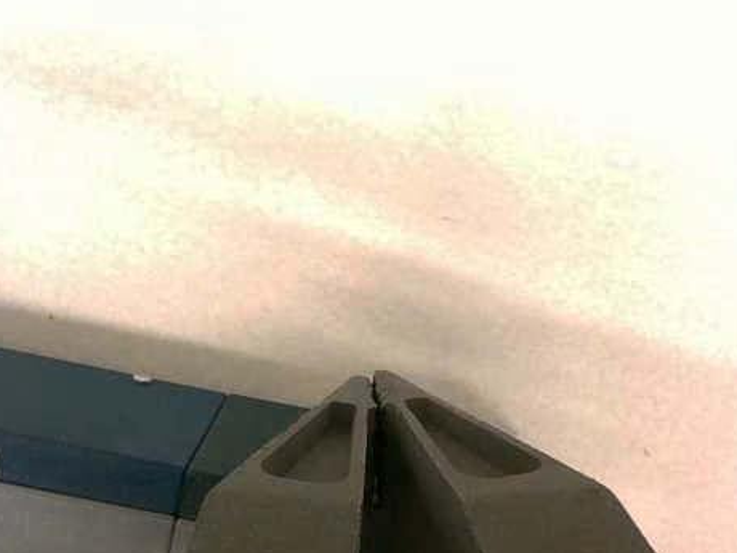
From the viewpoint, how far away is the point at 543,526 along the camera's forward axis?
77 millimetres

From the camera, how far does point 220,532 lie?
0.239ft

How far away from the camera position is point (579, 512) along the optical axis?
8.0 cm

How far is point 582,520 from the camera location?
0.078m

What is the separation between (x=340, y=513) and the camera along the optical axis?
0.256ft
